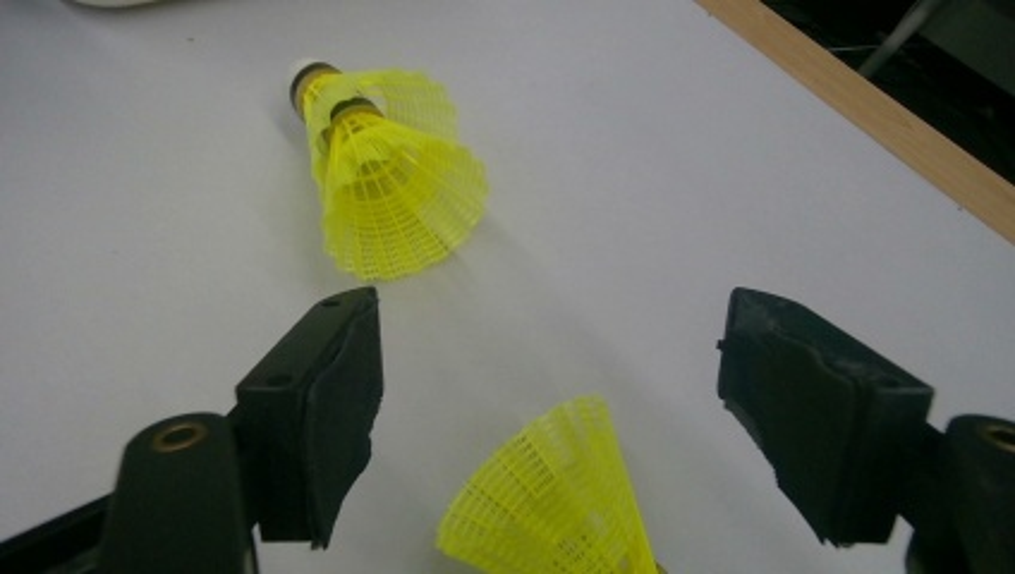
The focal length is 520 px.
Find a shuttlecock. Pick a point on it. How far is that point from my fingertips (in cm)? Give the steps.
Where the fingertips would meet: at (547, 326), depth ~ 11.2 cm
Shuttlecock: at (400, 178), depth ~ 22.1 cm
Ahead = object depth - fingertip depth = 22.1 - 11.2 = 10.9 cm
Right of the fingertips ~ -5.3 cm
Down from the fingertips ~ -5.5 cm
Straight-line distance = sqrt(ahead**2 + right**2 + down**2) = sqrt(10.9**2 + (-5.3)**2 + (-5.5)**2) = 13.3 cm
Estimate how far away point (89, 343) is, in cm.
17.7
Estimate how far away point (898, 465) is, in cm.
6.8
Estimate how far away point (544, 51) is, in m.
0.301
